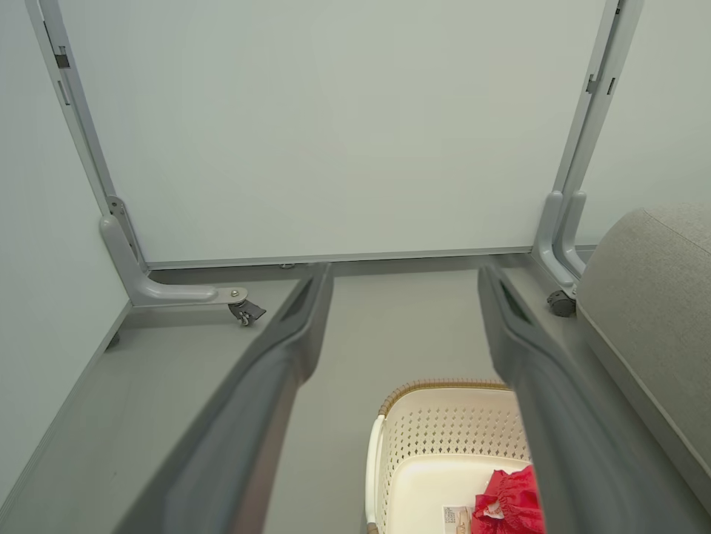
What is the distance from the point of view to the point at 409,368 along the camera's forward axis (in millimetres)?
694

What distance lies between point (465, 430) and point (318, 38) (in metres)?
0.680

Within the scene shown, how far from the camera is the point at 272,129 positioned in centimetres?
70.1

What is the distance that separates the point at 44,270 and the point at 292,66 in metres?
0.489

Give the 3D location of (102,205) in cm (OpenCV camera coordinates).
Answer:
(-42.6, -10.5, 64.8)

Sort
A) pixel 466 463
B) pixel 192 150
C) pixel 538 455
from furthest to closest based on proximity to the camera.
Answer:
1. pixel 192 150
2. pixel 466 463
3. pixel 538 455

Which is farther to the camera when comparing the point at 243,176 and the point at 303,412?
the point at 243,176

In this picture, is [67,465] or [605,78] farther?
[605,78]

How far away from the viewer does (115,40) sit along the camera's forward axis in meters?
0.601

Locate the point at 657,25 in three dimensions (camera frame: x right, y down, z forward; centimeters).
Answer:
(60.7, -48.9, 63.7)

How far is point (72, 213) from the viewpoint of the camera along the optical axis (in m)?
0.572

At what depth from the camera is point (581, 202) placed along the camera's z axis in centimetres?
83.5

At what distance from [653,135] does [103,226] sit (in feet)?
3.775

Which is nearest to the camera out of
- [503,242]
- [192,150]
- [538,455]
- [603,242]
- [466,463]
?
[538,455]

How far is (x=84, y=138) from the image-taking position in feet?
2.160

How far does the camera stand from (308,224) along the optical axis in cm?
82.1

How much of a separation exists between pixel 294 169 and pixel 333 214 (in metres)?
0.129

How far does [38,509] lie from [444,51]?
3.119ft

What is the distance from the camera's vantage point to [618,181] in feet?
2.710

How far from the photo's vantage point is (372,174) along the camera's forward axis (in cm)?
76.9

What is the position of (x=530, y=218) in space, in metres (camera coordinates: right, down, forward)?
(0.438, -0.121, 0.866)

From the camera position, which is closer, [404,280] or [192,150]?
[192,150]
